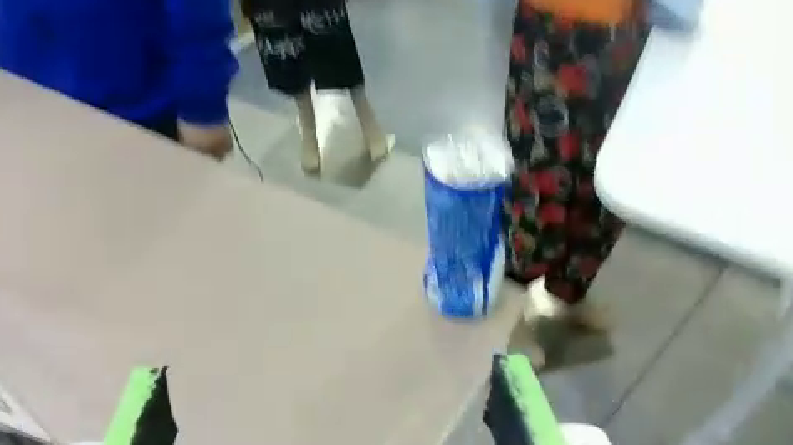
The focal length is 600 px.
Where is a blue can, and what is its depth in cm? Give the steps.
Position in the image: (469, 166)
Opposite edges: (427, 225), (501, 225)
Span in pixels = 501 - 427 = 74 px
Real span ~ 4.4 cm
Depth = focal length * real span / span in pixels = 600 * 4.4 / 74 = 35.7 cm
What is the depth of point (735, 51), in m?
0.66
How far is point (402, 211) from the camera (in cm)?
176.4
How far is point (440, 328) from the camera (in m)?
0.40
